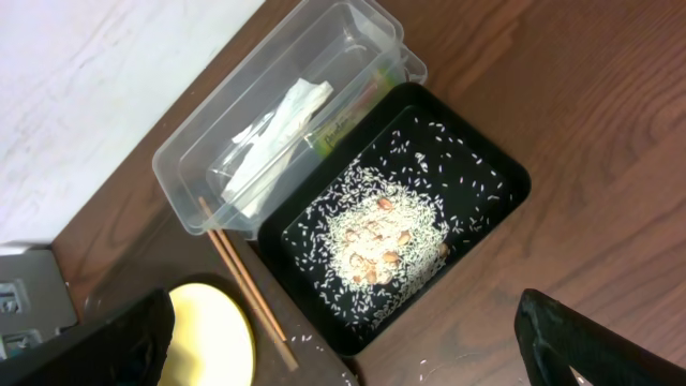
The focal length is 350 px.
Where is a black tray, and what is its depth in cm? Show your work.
Position in the image: (479, 166)
Edge pixels: (297, 305), (473, 129)
Size in pixels = √((473 − 297)² + (305 − 129)²) = 249 px
Actual size ≈ 28.7 cm
Distance from the camera = focal length × actual size / size in pixels = 350 × 28.7 / 249 = 40.3 cm
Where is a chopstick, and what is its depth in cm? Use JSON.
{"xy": [222, 246], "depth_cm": 48.5}
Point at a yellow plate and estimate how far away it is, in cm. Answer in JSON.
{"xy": [210, 353], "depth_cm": 46.1}
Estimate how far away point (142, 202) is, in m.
0.560
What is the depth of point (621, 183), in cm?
33.6
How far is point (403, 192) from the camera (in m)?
0.409
